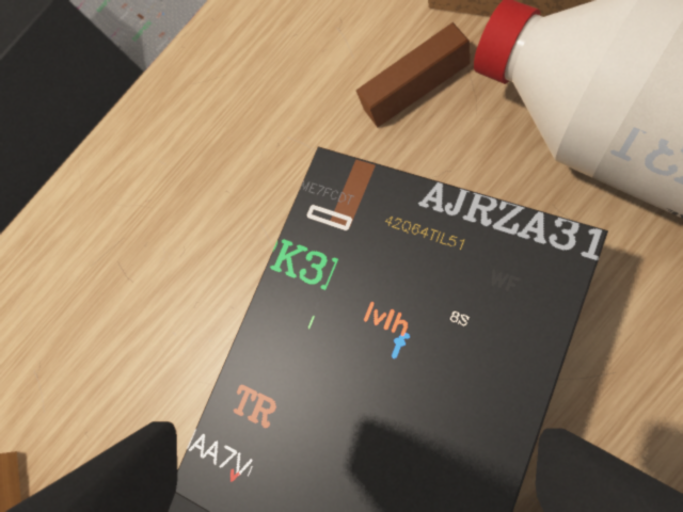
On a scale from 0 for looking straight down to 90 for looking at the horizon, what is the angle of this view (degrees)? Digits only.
20
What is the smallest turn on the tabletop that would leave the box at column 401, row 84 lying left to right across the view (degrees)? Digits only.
31
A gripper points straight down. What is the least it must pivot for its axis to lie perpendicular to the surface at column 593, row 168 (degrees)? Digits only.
89
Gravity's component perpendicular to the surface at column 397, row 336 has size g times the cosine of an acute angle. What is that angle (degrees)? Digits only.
0
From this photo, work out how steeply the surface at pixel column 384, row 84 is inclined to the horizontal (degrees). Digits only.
0
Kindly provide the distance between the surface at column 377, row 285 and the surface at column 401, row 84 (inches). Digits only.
4.0
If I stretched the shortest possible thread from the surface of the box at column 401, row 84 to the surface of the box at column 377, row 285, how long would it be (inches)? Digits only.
1.3
